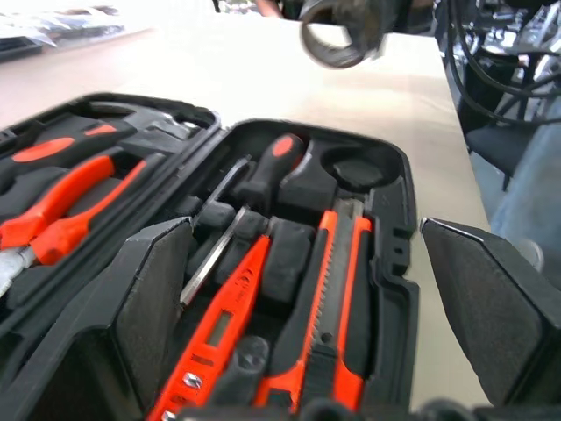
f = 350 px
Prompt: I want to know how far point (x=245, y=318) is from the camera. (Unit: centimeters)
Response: 15.5

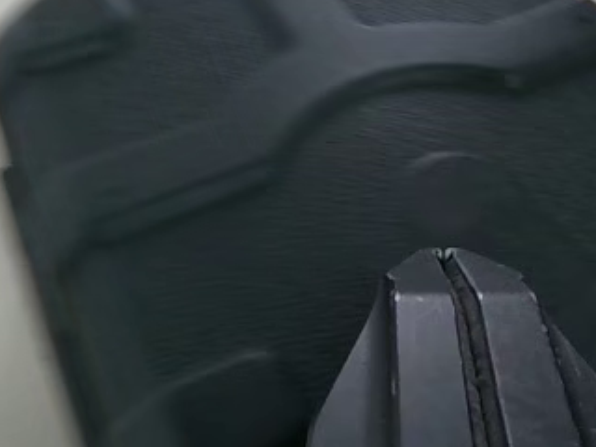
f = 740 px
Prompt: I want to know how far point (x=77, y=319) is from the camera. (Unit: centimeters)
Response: 12.4

